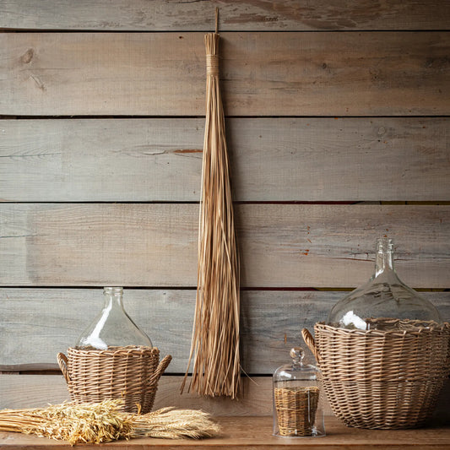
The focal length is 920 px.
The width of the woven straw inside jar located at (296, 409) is 0.11m.
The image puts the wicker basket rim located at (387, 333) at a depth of 2.17m.
